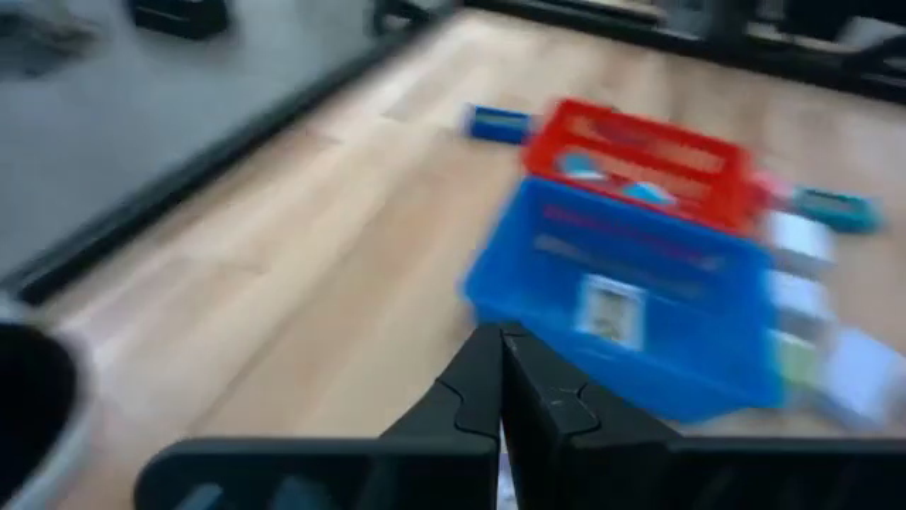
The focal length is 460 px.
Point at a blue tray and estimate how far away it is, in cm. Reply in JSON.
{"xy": [574, 234], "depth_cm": 31.2}
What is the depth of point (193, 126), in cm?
194.1
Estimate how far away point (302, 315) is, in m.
0.29
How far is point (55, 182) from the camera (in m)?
1.66
